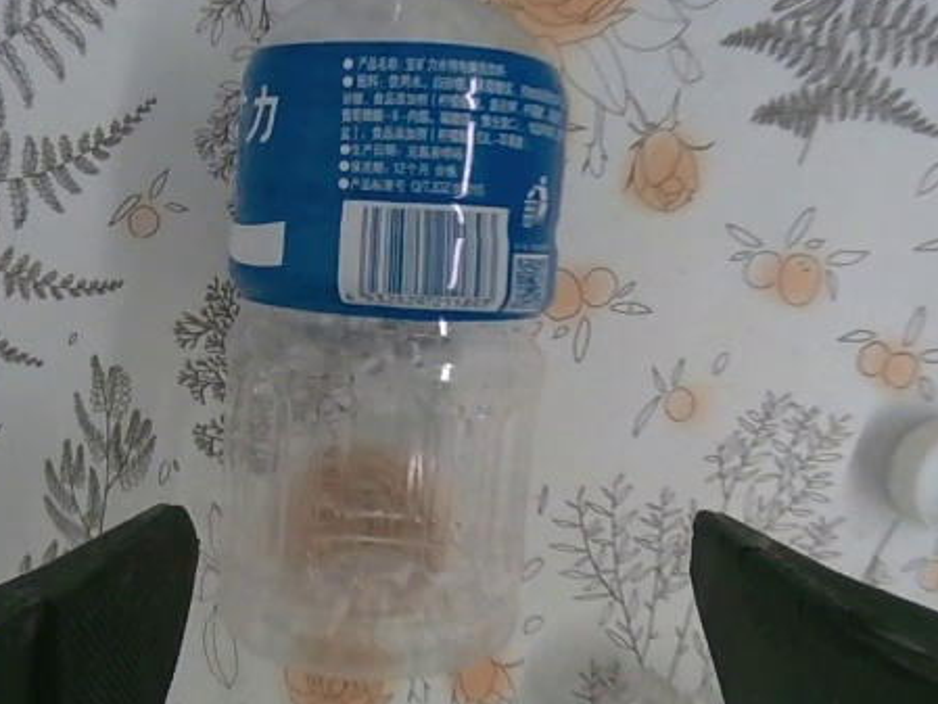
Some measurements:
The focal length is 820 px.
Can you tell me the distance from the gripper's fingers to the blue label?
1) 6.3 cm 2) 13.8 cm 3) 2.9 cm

1) 6.3 cm

